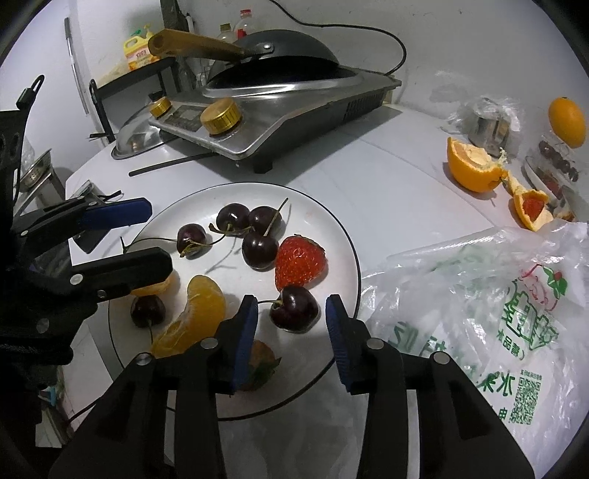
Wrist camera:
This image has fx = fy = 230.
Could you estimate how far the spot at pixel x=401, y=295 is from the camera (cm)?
12.2 cm
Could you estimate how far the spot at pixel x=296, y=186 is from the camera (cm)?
24.3 cm
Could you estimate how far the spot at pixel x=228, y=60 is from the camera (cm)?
25.7 cm
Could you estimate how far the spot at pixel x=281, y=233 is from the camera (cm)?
18.6 cm
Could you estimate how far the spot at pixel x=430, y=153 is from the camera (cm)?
28.6 cm
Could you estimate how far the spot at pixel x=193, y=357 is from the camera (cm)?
6.8 cm
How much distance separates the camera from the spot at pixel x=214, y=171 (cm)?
27.8 cm
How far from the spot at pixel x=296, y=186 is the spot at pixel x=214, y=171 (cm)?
11.8 cm
